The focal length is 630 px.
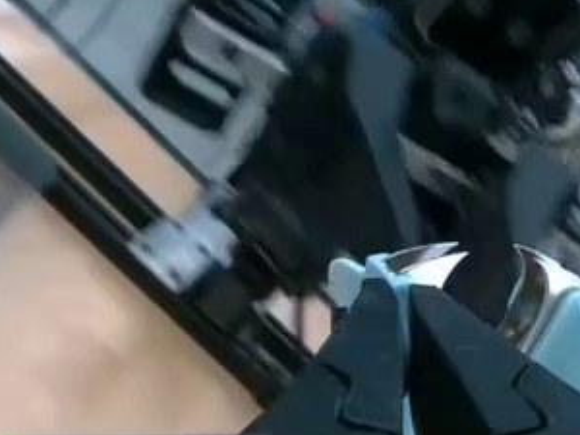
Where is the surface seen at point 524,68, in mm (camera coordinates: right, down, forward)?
(86, -54, 220)

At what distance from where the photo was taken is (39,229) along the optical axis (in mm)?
480

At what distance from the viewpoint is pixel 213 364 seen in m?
0.51

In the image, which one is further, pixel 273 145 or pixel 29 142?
pixel 29 142

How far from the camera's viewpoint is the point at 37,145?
1.400 feet

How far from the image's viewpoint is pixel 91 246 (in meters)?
0.50

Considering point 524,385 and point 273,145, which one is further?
point 273,145

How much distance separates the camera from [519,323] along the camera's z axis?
124 mm

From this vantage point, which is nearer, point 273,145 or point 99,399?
point 273,145

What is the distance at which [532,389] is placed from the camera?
0.219ft

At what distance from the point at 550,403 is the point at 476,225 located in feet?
0.43

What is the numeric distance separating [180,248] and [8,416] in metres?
0.20

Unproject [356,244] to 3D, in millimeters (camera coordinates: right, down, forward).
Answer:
(17, 7, 155)

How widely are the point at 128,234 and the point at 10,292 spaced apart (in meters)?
0.11

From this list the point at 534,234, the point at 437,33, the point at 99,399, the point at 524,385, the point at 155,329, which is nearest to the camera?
the point at 524,385

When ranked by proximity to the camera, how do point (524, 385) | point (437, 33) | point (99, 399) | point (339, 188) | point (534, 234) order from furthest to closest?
point (99, 399), point (437, 33), point (534, 234), point (339, 188), point (524, 385)

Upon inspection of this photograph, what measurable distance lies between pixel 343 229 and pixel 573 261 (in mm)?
118

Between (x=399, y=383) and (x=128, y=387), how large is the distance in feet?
1.30

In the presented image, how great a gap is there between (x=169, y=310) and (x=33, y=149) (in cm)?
16.0

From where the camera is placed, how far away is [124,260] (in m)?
0.50

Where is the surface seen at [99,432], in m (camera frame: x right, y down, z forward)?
(-0.116, 0.131, 0.398)

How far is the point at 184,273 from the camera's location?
515 mm

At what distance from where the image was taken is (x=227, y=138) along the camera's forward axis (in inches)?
8.36
